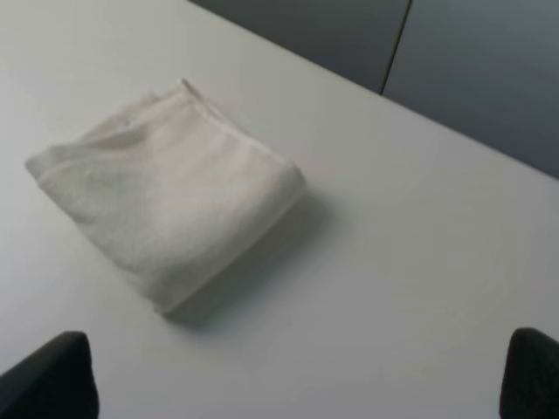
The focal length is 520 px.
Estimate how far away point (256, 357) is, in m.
0.424
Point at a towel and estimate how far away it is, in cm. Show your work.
Position in the image: (165, 197)
Edge pixels: (94, 245), (229, 120)
Apparent size = √((229 - 94)² + (245 - 120)²) = 184 px
Physical size ≈ 16.1 cm
Depth = focal length × physical size / apparent size = 520 × 16.1 / 184 = 45.5 cm
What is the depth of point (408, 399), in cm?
41.3
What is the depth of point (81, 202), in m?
0.403
